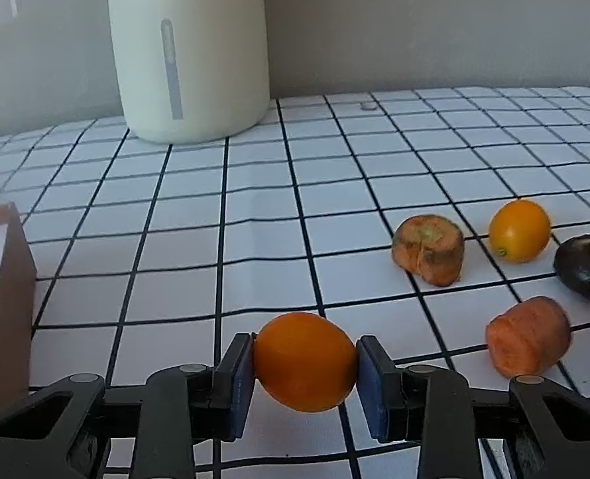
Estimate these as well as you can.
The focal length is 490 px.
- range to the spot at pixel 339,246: 27 cm.
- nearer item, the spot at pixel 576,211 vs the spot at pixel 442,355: The spot at pixel 442,355.
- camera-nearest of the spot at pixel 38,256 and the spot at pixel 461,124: The spot at pixel 38,256.
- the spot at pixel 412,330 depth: 21 cm.
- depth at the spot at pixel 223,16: 36 cm.
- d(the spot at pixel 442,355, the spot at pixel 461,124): 28 cm.
